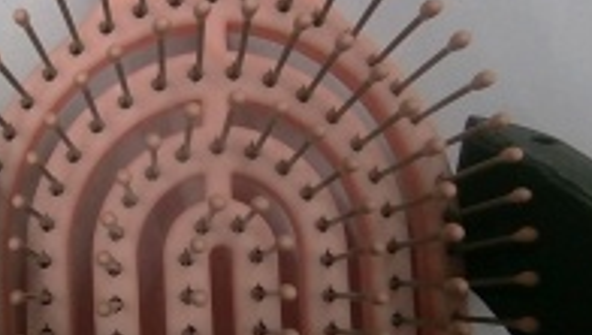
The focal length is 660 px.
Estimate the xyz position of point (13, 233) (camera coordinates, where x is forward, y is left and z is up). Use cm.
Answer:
(7.4, 3.3, -0.8)

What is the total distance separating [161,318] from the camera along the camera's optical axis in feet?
0.250

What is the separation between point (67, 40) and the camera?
0.245ft

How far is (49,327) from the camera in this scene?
0.243 feet

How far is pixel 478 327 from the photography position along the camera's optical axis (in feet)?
0.317

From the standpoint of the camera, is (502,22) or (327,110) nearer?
(327,110)

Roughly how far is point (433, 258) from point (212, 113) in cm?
3.2

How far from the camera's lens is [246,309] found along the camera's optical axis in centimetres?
7.7

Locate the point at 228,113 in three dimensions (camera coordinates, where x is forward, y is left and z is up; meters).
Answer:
(0.075, 0.008, 0.006)

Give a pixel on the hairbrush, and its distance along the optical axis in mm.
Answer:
(215, 279), 77 mm

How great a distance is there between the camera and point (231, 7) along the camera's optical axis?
0.076 metres

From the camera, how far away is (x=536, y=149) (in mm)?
85

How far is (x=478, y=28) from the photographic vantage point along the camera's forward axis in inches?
4.55

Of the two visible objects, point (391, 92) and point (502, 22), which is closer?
point (391, 92)

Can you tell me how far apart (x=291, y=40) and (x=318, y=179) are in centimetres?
1.7

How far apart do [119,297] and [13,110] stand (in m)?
0.026
